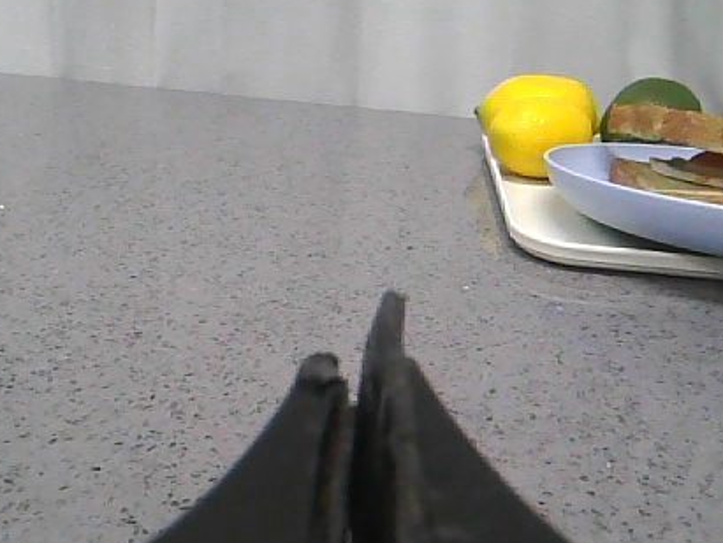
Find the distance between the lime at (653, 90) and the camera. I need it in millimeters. Approx. 624 millimetres.
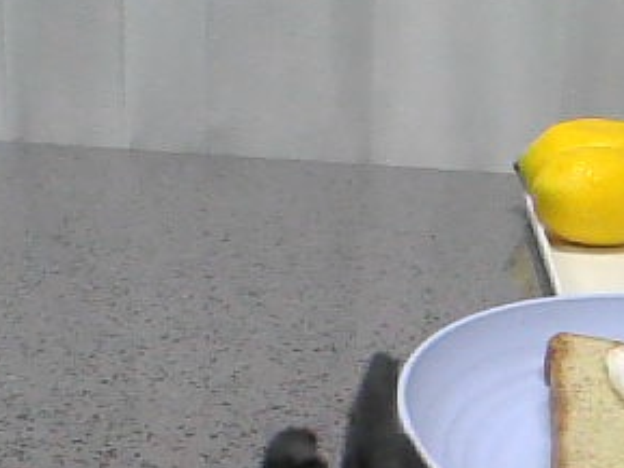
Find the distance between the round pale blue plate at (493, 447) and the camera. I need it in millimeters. Approx. 345 millimetres.
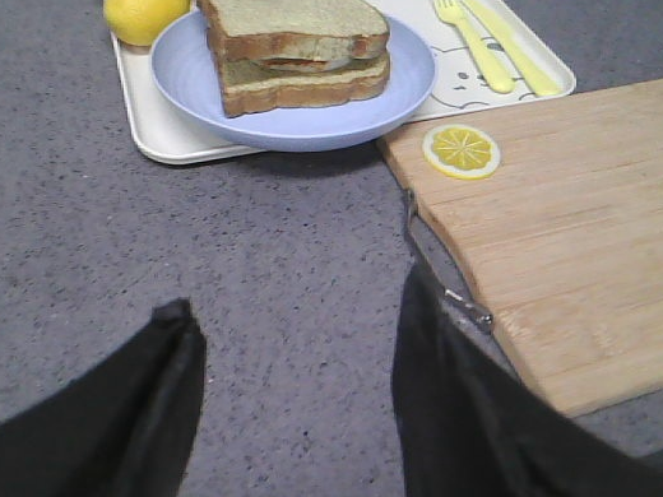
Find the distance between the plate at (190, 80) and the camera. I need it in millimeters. Approx. 497 millimetres.
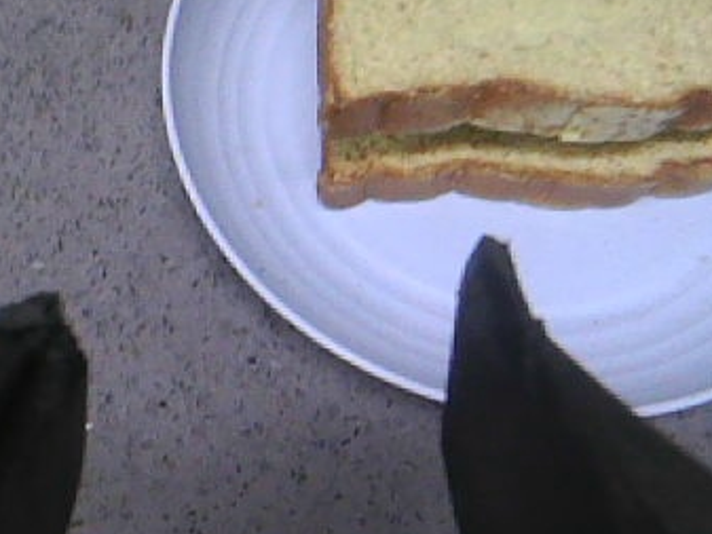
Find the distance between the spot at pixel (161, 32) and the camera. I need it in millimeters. Approx. 354 millimetres.
